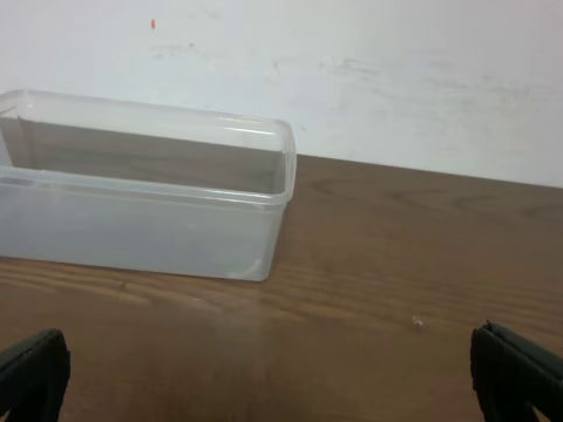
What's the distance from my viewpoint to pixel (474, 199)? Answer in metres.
0.556m.
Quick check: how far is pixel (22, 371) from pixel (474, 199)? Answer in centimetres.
58.8cm.
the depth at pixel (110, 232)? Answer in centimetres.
31.6cm.
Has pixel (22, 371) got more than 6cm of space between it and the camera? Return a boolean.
True
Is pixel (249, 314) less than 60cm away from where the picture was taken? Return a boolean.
True
